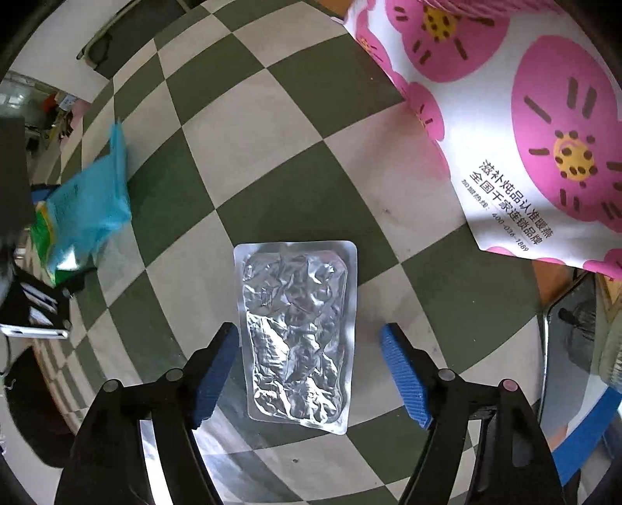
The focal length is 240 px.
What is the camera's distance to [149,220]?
143mm

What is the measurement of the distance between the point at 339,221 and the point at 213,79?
14.7cm

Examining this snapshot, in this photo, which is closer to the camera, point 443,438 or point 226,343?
point 443,438

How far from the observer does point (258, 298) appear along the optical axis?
11.6 cm

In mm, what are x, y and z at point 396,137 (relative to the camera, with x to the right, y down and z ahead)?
(49, -72, 117)

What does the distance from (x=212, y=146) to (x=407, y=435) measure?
230mm

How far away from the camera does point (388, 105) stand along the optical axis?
0.380ft

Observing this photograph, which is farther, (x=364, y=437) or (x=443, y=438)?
(x=364, y=437)

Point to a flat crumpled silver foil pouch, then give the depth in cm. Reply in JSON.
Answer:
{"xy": [297, 334], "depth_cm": 11.3}

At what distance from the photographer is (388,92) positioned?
0.378 ft

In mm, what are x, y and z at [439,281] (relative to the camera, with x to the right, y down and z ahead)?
(70, 10, 116)

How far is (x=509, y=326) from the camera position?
0.11 m

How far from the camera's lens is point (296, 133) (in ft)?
0.41

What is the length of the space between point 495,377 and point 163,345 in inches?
9.05

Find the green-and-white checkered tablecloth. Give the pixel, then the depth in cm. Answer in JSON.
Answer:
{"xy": [272, 175], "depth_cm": 12.8}

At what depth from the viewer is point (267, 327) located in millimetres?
115

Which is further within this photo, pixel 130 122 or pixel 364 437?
pixel 130 122

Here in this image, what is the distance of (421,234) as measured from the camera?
11.7 cm

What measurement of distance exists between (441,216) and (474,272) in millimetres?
38
